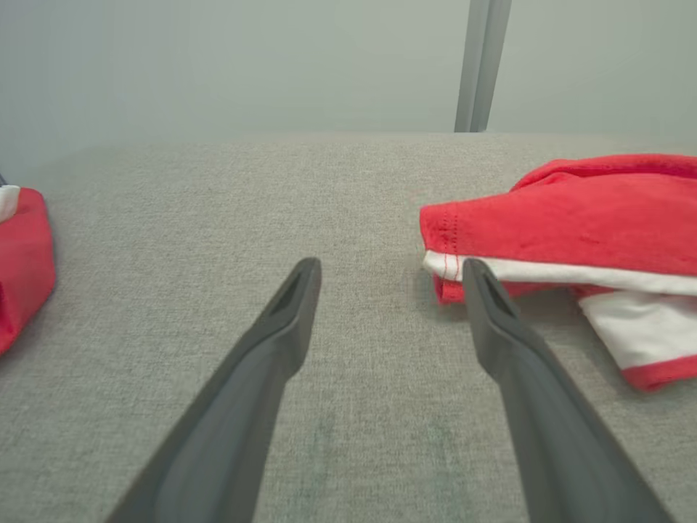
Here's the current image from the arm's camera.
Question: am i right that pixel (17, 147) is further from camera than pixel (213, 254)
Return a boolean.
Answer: true

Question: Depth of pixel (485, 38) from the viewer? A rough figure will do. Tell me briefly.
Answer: Depth: 54 cm.

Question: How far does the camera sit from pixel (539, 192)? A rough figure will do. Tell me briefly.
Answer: Looks like 16 cm.

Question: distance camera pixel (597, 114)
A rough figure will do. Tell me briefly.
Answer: 61 cm from the camera.

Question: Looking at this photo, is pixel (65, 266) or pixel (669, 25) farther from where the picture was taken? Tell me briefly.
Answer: Pixel (669, 25) is farther.

